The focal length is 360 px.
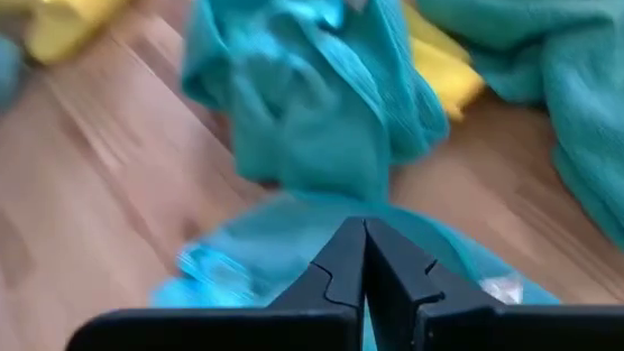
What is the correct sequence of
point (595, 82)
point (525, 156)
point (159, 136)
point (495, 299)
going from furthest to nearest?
1. point (159, 136)
2. point (525, 156)
3. point (595, 82)
4. point (495, 299)

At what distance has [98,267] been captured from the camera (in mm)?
304

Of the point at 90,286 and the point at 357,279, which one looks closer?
the point at 357,279

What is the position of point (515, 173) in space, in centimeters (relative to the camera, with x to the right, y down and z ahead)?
(13.8, -0.2, 23.8)

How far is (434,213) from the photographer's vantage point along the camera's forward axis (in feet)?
0.802

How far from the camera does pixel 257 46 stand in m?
0.261

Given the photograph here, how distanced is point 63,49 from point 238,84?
0.829 feet

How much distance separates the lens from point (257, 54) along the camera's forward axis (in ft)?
0.845

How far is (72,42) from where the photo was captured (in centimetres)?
38.8

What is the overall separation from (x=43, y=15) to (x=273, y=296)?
376 millimetres

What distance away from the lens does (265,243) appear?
254 mm

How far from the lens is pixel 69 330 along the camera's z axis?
0.292 m

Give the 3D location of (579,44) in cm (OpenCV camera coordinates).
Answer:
(15.7, -7.7, 20.1)

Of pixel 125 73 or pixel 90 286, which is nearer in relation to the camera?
pixel 90 286

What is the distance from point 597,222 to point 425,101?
125mm

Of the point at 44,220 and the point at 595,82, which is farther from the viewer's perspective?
the point at 44,220

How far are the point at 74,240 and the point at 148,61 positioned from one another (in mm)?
180

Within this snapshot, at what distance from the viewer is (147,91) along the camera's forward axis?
35.4 cm

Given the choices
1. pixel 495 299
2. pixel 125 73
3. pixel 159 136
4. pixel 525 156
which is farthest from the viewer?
pixel 125 73

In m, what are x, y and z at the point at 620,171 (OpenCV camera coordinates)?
(0.172, -0.003, 0.192)

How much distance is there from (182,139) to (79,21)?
0.598ft

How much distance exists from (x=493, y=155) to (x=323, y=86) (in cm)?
12.7

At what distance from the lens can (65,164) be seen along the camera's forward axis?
35.2cm
